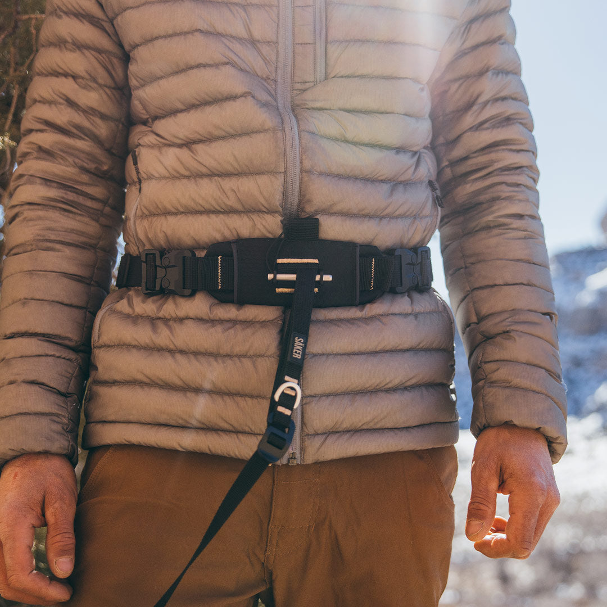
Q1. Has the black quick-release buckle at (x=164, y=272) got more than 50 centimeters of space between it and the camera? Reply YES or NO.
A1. YES

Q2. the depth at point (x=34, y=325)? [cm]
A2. 86.8 centimeters, roughly.

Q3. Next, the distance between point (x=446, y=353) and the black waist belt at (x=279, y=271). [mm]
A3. My estimate is 239 millimeters.

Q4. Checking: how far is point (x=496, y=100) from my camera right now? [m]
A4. That's 0.935 meters.

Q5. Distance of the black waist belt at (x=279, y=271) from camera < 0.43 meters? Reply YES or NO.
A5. NO

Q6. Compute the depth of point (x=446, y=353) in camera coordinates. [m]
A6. I'd estimate 0.873 meters.

